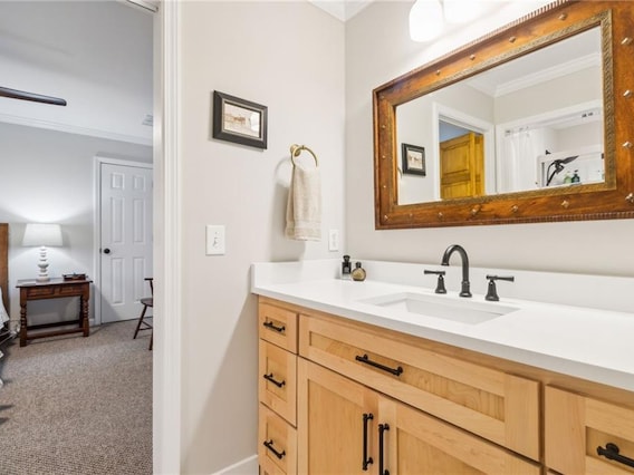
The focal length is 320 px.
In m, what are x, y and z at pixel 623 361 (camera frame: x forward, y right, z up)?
(0.58, 0.55, -0.22)

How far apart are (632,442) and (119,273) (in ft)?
16.2

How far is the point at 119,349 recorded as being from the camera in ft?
10.7

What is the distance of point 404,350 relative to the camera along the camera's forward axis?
876 millimetres

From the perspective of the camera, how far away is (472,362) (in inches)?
29.2

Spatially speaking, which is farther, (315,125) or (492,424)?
(315,125)

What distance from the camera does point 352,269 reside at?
1793 millimetres

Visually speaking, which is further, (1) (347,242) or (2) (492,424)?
(1) (347,242)

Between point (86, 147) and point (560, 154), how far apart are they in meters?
4.94

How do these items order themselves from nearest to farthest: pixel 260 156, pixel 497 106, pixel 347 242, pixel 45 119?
1. pixel 497 106
2. pixel 260 156
3. pixel 347 242
4. pixel 45 119

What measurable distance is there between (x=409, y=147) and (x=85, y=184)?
4.22 meters

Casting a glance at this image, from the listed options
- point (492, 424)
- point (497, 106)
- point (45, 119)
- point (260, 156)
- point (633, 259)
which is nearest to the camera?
point (492, 424)

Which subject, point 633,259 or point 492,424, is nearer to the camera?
point 492,424

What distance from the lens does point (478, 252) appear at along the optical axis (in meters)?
1.32

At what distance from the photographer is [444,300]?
1233 millimetres

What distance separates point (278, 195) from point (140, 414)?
1664 millimetres

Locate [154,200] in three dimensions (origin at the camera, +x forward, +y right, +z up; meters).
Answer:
(1.35, -0.67, 0.15)

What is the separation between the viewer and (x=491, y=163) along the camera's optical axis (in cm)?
128

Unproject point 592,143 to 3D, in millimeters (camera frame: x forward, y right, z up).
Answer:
(1027, 883, 302)

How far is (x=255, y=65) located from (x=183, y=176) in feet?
2.17

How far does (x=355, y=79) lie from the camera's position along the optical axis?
1.84 metres

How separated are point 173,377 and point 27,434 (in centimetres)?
134

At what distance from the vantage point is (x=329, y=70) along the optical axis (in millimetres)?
1840
